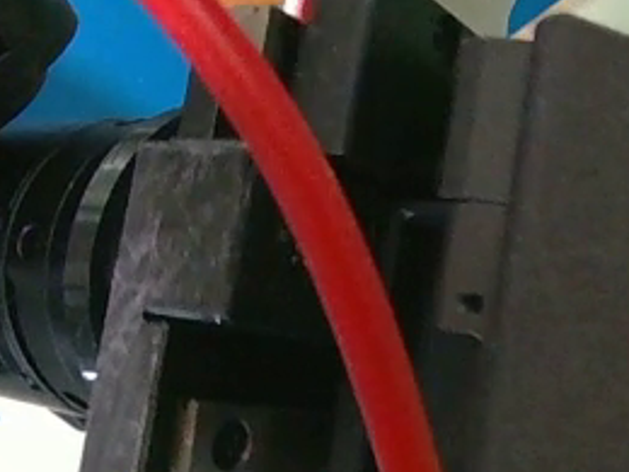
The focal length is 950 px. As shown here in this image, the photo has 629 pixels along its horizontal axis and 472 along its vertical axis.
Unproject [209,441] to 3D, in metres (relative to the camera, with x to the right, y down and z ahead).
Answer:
(-0.011, 0.023, 0.107)

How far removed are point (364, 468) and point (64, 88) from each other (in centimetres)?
52.2

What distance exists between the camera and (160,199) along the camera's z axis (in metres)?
0.109

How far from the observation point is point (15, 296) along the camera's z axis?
6.46 inches

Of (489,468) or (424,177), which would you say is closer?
(489,468)

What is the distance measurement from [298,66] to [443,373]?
3.9 cm

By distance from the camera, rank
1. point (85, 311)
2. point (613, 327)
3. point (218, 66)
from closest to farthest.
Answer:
point (218, 66) < point (613, 327) < point (85, 311)

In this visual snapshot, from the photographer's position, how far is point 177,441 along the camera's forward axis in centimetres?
10.5

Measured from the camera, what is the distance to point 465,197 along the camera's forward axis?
4.04 inches

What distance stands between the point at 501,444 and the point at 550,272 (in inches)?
0.69

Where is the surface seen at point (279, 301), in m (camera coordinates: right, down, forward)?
(-0.003, 0.007, 0.103)

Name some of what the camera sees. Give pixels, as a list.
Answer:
- red cable [335, 219]

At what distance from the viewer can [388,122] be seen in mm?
108

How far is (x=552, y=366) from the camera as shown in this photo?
0.296 feet

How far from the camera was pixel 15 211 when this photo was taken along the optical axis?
0.547ft

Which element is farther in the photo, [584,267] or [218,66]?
[584,267]

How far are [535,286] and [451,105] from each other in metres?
0.030

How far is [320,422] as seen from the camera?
118 millimetres
